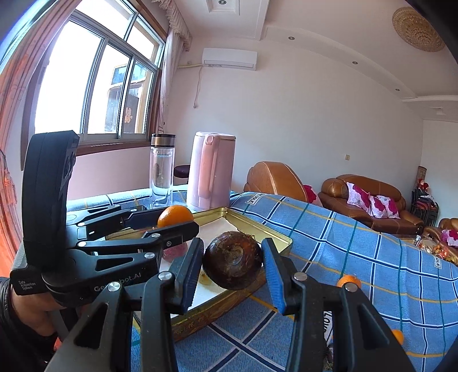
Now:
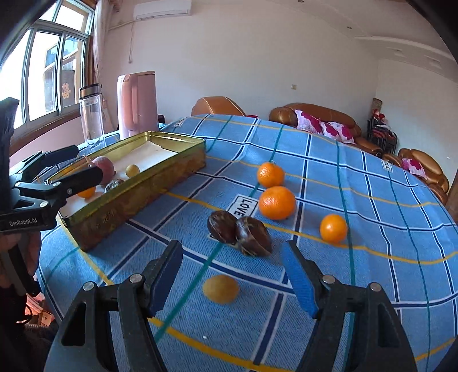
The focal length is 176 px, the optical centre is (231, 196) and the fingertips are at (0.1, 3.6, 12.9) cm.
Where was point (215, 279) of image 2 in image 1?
out of view
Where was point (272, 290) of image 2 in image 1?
out of view
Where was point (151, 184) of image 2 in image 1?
[242, 291]
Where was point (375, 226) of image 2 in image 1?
[420, 330]
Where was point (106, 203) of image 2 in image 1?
[197, 312]
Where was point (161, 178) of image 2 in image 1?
[253, 284]
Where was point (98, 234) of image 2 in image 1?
[178, 336]
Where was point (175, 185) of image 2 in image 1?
[259, 287]
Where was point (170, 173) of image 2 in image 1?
[260, 278]
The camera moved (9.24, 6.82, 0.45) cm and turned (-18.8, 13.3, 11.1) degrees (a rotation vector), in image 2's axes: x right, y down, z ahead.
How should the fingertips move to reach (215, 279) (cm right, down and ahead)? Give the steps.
Match in image 1: out of view, so can't triangulate
Depth by eye: about 13.1 cm
Right of the camera: about -1.2 cm
Down from the camera: about 6.7 cm
Offset = (right, down, depth) - fingertips = (-1.2, 6.7, 13.1) - (0.1, 3.6, 12.9) = (-1.3, 3.1, 0.2) cm
Would closing now pinch that exact spot? no
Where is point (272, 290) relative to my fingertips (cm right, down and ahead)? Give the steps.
Match in image 1: out of view, so can't triangulate
Depth by eye: about 14.1 cm
Right of the camera: about 3.7 cm
Down from the camera: about 8.6 cm
Offset = (right, down, depth) - fingertips = (3.7, 8.6, 14.1) - (0.1, 3.6, 12.9) = (3.6, 5.0, 1.2) cm
Would closing now pinch that exact spot? no
